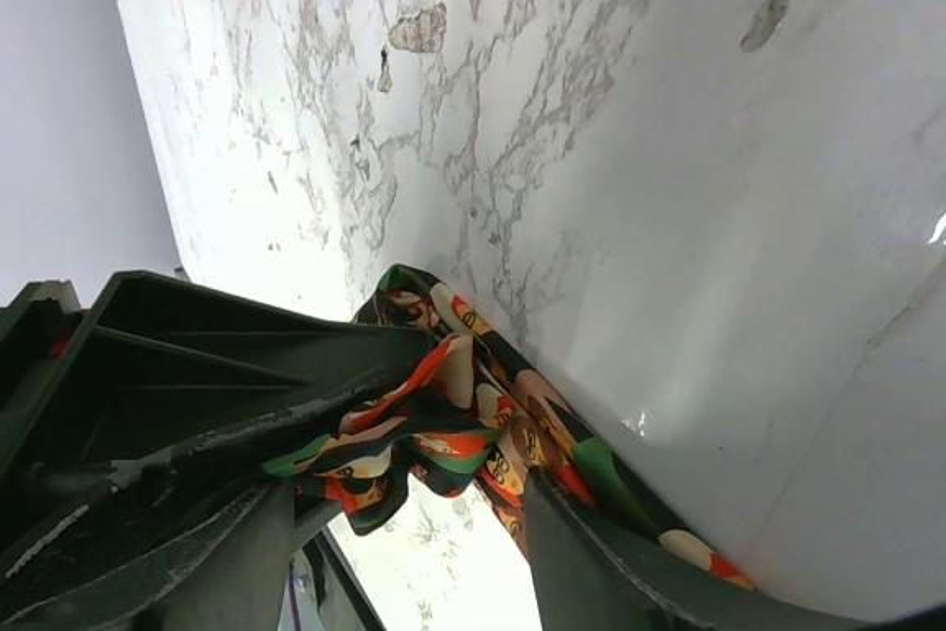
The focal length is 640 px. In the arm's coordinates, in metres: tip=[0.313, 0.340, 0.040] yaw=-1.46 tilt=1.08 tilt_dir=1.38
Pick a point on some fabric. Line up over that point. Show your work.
Fabric: pixel (477, 418)
Where the gripper would land: (471, 461)
Gap right in the picture ~ -0.004 m
Gap up in the picture ~ 0.009 m
Picture right, in the arm's axes = (cos(yaw), sin(yaw)) = (cos(-1.46), sin(-1.46)) = (0.111, -0.994)
Picture up, in the arm's axes = (-sin(yaw), cos(yaw)) = (0.994, 0.111)
Move = gap right * picture right + gap up * picture up = -0.004 * (0.111, -0.994) + 0.009 * (0.994, 0.111) = (0.009, 0.005) m
Goal = tip + move = (0.313, 0.340) + (0.009, 0.005) = (0.322, 0.345) m
Length of the move = sqrt(0.009**2 + 0.005**2) = 0.010 m
Already lined up (within 0.02 m)? 0.010 < 0.02, so yes
